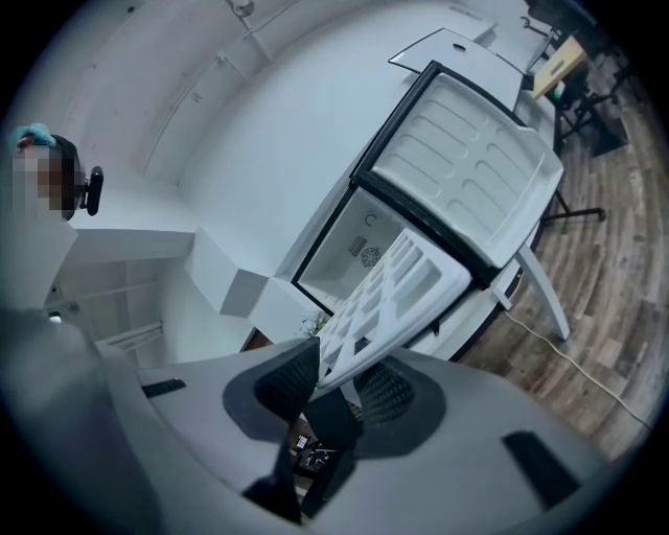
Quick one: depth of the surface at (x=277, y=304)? 936 millimeters
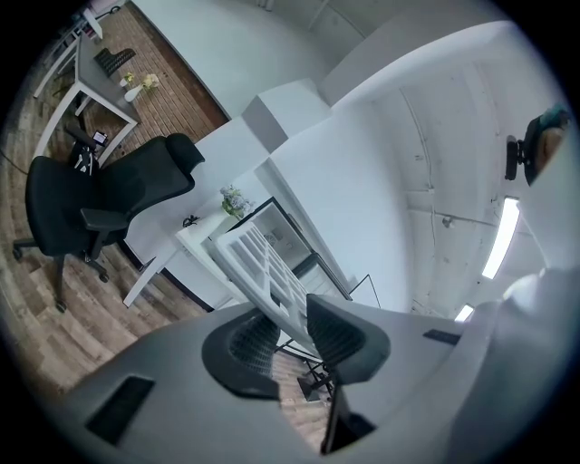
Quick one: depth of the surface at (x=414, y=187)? 1519 millimeters
